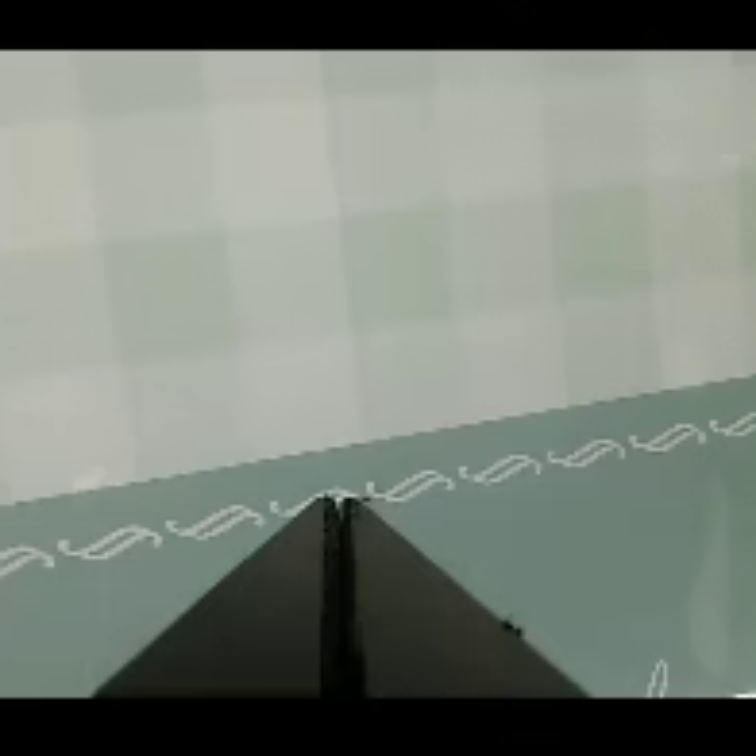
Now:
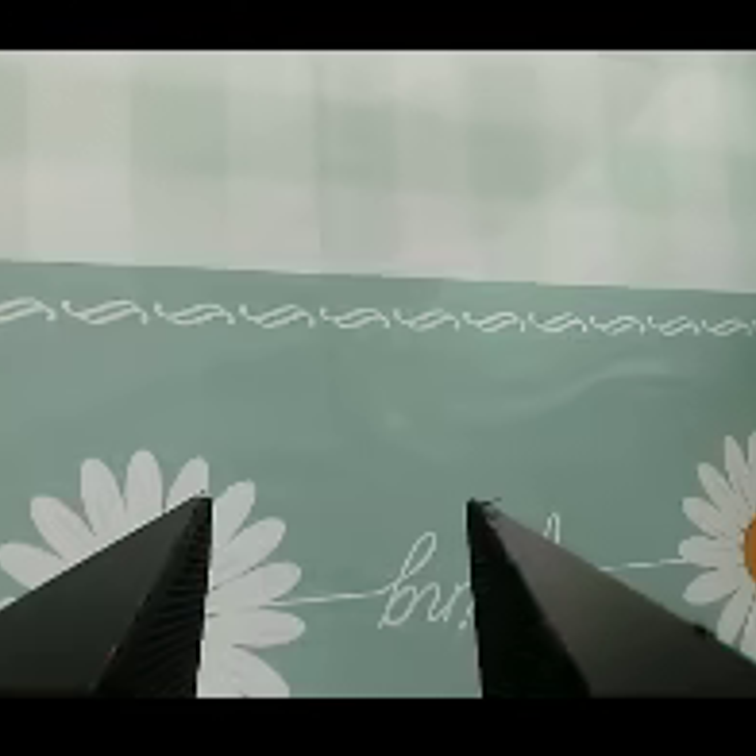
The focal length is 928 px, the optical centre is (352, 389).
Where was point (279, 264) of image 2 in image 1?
[316, 443]
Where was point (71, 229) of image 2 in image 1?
[64, 456]
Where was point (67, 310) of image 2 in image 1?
[73, 551]
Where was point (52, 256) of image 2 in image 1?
[46, 493]
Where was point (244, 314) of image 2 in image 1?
[279, 512]
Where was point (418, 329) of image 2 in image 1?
[491, 484]
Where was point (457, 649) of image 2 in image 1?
out of view
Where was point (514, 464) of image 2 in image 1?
[612, 618]
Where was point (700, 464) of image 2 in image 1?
out of view
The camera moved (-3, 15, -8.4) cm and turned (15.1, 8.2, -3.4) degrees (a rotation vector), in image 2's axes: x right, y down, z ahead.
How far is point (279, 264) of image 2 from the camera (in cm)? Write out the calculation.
In image 1: (316, 443)
Lens distortion: small
Without the rotation = (316, 443) rotated by (-15.1, -8.2, 3.4) degrees = (164, 695)
Disparity in y = 695 - 264 = 431 px
Pixels from centre = 695 - 389 = 306 px
Depth = (focal length * move down - pixels from centre * move ahead) / disparity = (928 * 15 - 306 * (-8.4)) / 431 = (13920 - (-2570.4)) / 431 = 16490.4 / 431 = 38.3 cm
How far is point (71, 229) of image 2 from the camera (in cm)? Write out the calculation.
In image 1: (64, 456)
Lens distortion: small
Without the rotation = (64, 456) rotated by (-15.1, -8.2, 3.4) degrees = (-123, 701)
Disparity in y = 701 - 229 = 472 px
Pixels from centre = 701 - 389 = 312 px
Depth = (focal length * move down - pixels from centre * move ahead) / disparity = (928 * 15 - 312 * (-8.4)) / 472 = (13920 - (-2620.8)) / 472 = 16540.8 / 472 = 35.0 cm
